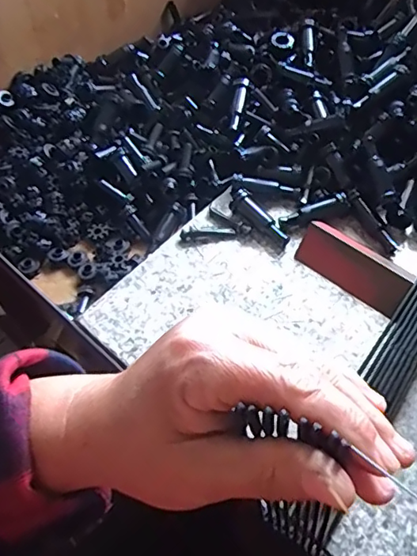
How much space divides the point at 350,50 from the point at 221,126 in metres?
0.166

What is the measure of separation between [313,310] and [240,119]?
0.224m

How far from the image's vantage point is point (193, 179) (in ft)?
1.797

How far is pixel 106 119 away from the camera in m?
0.559

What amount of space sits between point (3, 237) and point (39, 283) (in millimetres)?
62

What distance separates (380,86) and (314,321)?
0.808 ft

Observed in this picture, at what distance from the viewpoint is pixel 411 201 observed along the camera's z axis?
19.49 inches

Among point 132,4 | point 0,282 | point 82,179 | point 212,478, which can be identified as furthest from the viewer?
point 0,282

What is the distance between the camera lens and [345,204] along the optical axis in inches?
19.11

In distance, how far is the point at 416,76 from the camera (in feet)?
1.626

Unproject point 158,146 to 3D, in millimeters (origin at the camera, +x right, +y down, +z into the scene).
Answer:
(-53, -144, 564)

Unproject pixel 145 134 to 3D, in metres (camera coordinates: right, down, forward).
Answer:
(-0.067, -0.159, 0.570)

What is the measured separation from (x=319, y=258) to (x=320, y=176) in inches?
3.23

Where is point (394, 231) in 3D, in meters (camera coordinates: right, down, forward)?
(0.177, -0.046, 0.489)

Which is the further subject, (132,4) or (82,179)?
(132,4)

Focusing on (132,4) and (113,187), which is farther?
(132,4)

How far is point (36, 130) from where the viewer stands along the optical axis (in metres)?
0.555

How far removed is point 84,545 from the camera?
24.35 inches

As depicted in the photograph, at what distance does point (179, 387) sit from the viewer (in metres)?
0.189

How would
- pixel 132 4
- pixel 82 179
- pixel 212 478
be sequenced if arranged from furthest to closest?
pixel 132 4, pixel 82 179, pixel 212 478

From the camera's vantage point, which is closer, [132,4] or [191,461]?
[191,461]

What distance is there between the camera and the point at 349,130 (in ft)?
1.658

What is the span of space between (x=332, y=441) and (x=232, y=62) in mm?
516
